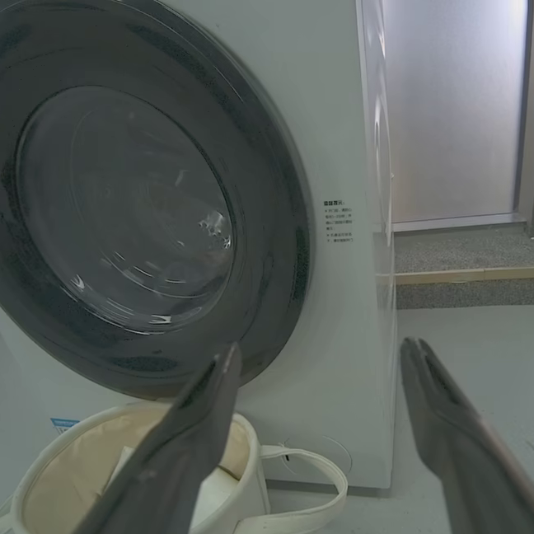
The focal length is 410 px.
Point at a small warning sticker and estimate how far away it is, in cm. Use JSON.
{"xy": [334, 211], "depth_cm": 45.2}
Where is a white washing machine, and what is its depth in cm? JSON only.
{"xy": [152, 134], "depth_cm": 46.7}
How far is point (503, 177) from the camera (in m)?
1.33
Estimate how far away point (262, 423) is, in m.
0.62
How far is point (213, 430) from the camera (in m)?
0.09
